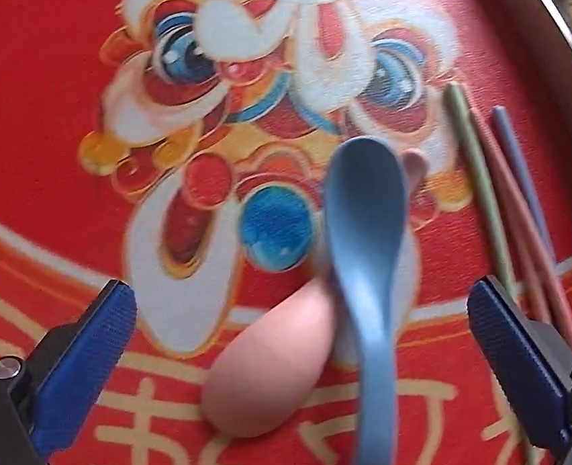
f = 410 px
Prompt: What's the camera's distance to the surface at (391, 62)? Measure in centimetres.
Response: That's 21.5 cm.

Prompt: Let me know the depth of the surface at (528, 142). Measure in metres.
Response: Maybe 0.211 m.

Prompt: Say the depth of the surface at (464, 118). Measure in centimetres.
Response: Estimated at 20.1 cm.

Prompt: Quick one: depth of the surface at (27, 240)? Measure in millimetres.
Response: Somewhere near 166 mm.

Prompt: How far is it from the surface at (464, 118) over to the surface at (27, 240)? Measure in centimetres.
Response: Straight line: 22.8 cm.

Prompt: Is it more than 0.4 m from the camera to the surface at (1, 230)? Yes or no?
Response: no

